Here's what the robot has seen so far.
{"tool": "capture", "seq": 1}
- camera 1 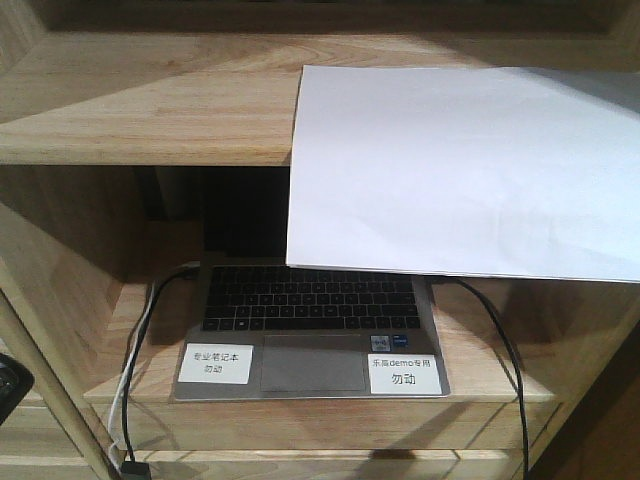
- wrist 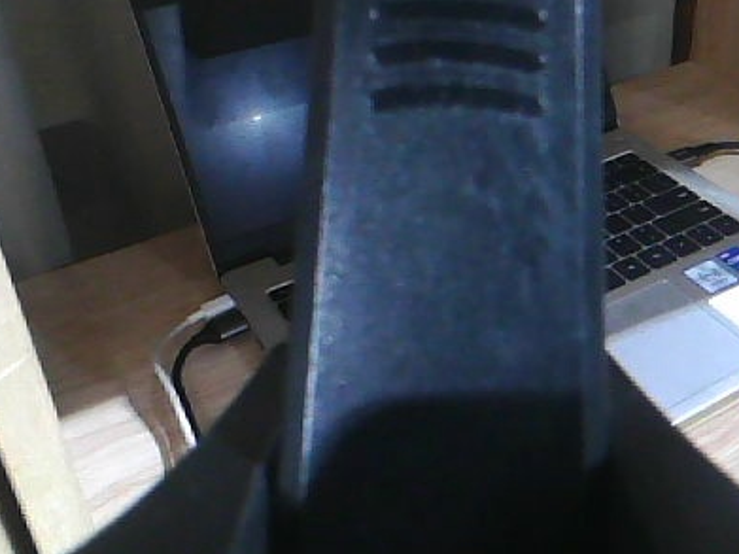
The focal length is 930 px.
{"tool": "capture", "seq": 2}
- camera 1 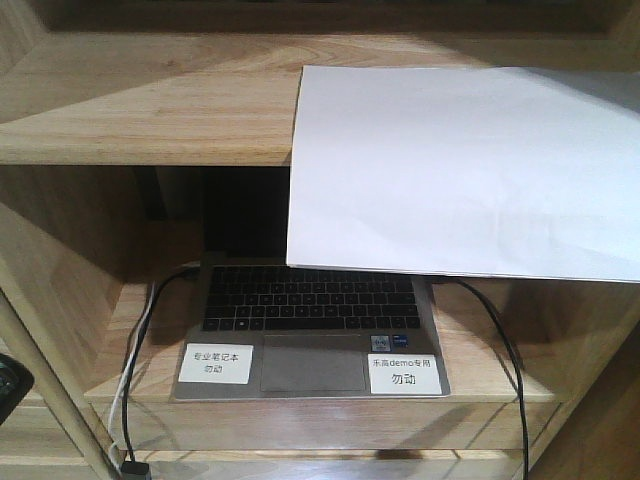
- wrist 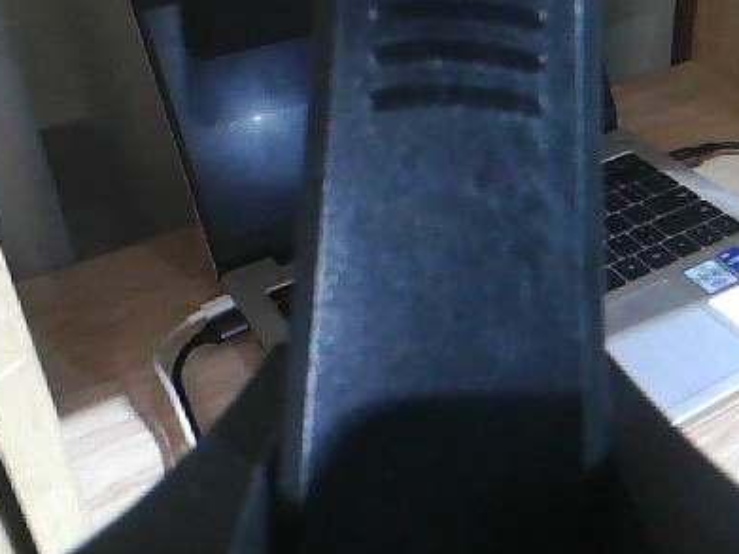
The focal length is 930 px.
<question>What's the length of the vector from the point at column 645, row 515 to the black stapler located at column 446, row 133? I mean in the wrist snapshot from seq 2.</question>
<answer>3.8 cm</answer>
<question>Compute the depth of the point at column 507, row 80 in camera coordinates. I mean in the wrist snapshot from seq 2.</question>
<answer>8.9 cm</answer>
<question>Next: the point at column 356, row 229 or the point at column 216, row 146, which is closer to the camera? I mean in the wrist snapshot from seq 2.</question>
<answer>the point at column 356, row 229</answer>
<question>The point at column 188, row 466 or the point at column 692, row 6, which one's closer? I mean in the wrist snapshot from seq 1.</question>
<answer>the point at column 188, row 466</answer>
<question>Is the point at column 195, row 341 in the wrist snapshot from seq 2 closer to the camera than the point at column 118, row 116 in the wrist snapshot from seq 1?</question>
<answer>yes</answer>
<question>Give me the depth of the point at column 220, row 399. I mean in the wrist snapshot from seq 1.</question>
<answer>50.4 cm</answer>
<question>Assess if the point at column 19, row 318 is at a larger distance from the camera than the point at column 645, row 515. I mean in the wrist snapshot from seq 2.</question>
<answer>yes</answer>
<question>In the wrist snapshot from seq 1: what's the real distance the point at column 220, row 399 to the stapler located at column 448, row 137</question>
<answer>43.1 cm</answer>
